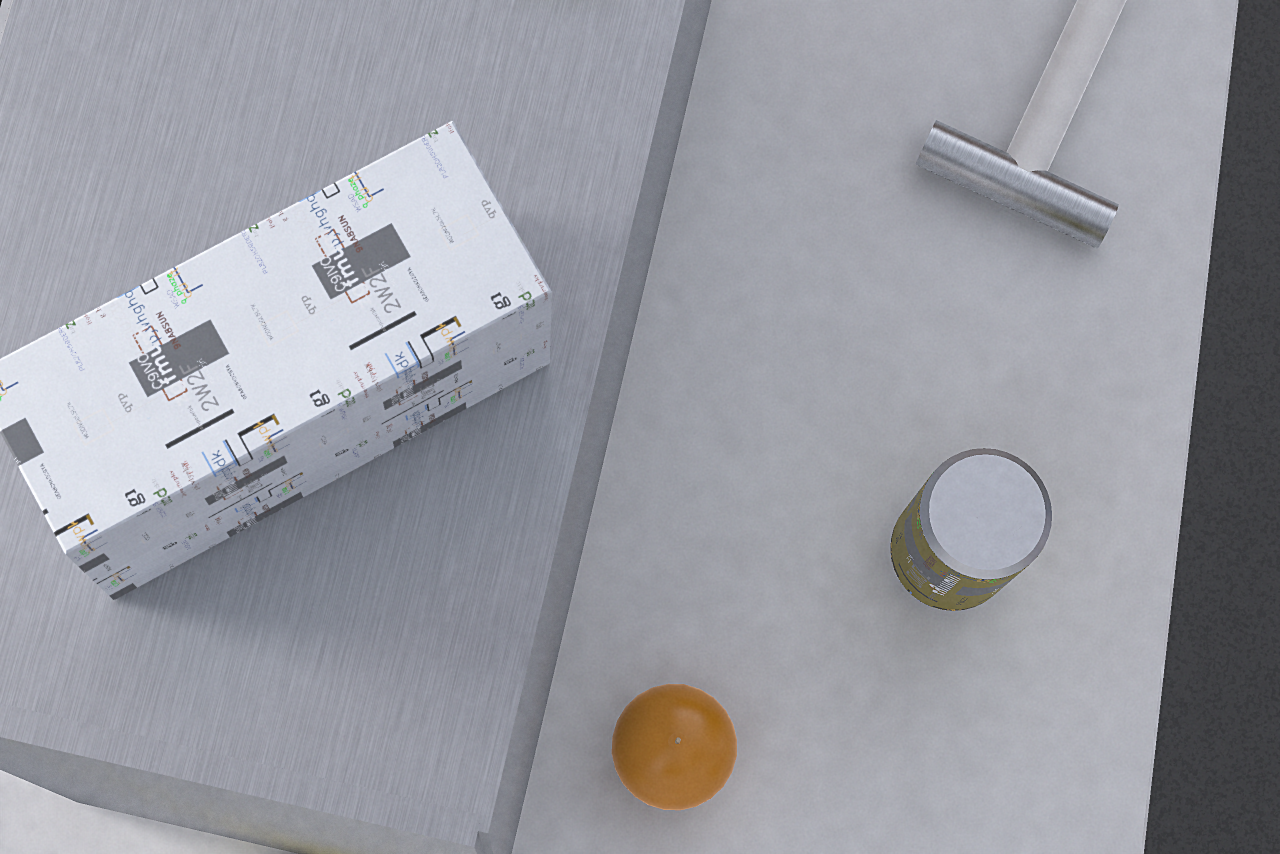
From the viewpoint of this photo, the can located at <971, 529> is 4.4 ft away.
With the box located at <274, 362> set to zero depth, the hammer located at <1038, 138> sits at 2.1 ft.
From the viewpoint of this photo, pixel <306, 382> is 2.8 ft away.
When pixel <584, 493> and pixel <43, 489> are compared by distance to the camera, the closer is pixel <43, 489>.
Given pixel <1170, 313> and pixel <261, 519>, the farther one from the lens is pixel <1170, 313>.
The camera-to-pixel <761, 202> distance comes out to 4.9 ft.
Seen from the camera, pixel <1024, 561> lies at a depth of 4.4 ft.
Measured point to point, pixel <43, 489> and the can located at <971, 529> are 2.0 ft apart.
